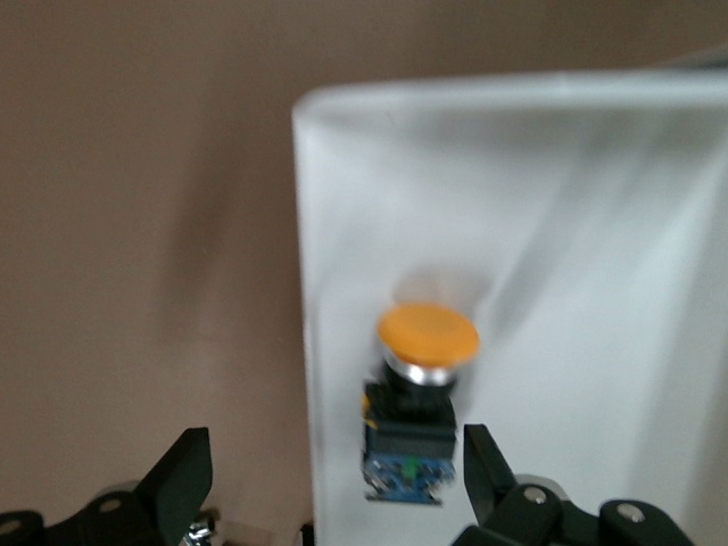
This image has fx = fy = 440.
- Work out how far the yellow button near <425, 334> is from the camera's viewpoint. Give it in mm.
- 183 millimeters.
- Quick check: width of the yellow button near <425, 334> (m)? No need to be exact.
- 0.03 meters.
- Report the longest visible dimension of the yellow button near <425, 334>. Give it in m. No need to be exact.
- 0.04 meters.
